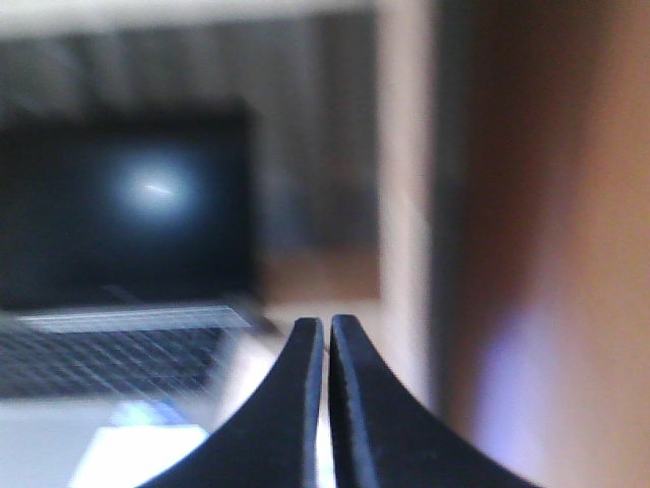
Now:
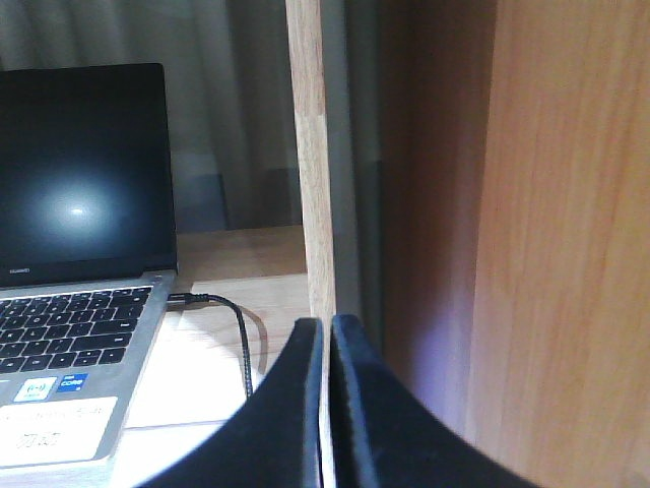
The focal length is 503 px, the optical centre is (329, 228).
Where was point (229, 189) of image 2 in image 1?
[302, 205]
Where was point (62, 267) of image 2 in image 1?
[149, 285]
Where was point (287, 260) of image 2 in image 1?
[360, 284]
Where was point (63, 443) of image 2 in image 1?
[153, 470]
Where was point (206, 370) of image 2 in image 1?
hidden
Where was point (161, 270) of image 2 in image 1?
[239, 291]
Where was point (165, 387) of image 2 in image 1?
hidden
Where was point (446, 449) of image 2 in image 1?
on the gripper
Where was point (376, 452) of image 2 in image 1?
on the gripper
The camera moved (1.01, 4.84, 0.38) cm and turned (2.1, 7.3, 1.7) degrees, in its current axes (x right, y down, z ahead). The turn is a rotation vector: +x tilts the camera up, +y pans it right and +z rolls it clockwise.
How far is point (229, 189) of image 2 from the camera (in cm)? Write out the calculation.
In image 1: (302, 205)
Lens distortion: small
Corrected for the turn = (302, 205) rotated by (-2.1, -7.3, -1.7) degrees = (237, 225)
Shift in y = 225 - 189 = 36 px
Pixels from centre = 225 - 228 = -3 px
Depth = (focal length * move down - pixels from centre * move ahead) / shift = (503 * 4.84 - (-3) * 0.38) / 36 = (2434.52 - (-1.14)) / 36 = 2435.66 / 36 = 67.7 cm
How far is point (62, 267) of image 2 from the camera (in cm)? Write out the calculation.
In image 1: (149, 285)
Lens distortion: small
Corrected for the turn = (149, 285) rotated by (-2.1, -7.3, -1.7) degrees = (74, 314)
Shift in y = 314 - 267 = 47 px
Pixels from centre = 314 - 228 = 86 px
Depth = (focal length * move down - pixels from centre * move ahead) / shift = (503 * 4.84 - 86 * 0.38) / 47 = (2434.52 - 32.68) / 47 = 2401.84 / 47 = 51.1 cm
